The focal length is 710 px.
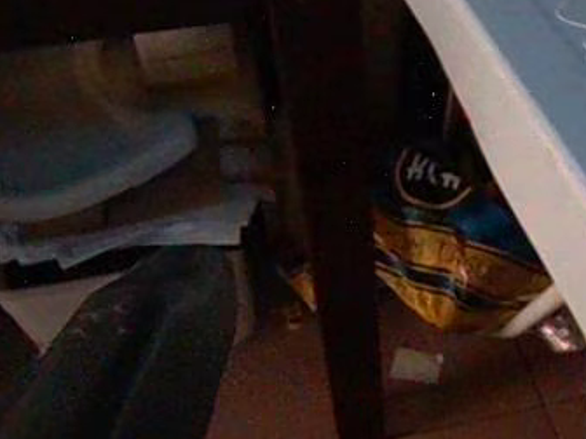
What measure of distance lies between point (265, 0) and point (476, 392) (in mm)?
656

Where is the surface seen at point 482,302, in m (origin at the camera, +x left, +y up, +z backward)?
(-0.230, -0.101, -0.837)

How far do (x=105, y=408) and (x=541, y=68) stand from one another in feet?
0.64

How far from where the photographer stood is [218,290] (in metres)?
0.10

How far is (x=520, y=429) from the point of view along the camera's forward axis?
34.61 inches

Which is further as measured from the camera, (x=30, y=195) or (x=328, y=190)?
(x=30, y=195)

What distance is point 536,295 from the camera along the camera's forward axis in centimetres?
81.5

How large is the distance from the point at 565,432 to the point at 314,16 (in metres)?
0.67

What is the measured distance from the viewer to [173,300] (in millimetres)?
82

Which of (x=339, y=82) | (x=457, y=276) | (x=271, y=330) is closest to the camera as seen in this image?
(x=339, y=82)

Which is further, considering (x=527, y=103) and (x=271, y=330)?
(x=271, y=330)

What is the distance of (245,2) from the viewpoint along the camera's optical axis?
0.45 meters

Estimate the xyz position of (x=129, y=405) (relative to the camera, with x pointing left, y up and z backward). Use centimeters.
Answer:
(1.5, -1.7, -6.8)

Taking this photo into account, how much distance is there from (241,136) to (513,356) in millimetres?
483

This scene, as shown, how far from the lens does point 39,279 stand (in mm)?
914

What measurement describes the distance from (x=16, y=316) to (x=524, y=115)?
85.9cm

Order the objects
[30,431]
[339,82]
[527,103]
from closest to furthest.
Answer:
[30,431]
[527,103]
[339,82]

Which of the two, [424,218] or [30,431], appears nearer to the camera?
[30,431]

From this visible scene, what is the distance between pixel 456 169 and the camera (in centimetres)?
86.1

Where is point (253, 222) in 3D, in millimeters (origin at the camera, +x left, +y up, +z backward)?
(48, -4, -945)

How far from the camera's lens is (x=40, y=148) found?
3.086ft

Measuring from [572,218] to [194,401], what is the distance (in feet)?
0.43

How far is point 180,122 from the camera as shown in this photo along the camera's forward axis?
3.113 feet
